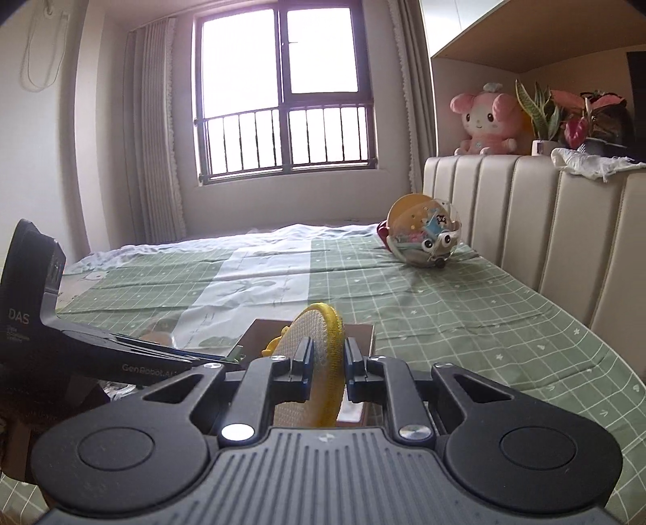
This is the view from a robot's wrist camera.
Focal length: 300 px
Input: Relative to the camera, is point [80, 240] nearer than point [428, 109]? (Y/N)
Output: Y.
Input: Do you think point [391, 188] or point [494, 101] is closer to the camera?
Output: Point [494, 101].
Input: Roughly how far is point [258, 60] from point [80, 240] in the actual scene? I need it in m.
Output: ~1.85 metres.
Input: From the viewpoint of this shot, is point [416, 45] under 0.83 metres away? (Y/N)
Output: N.
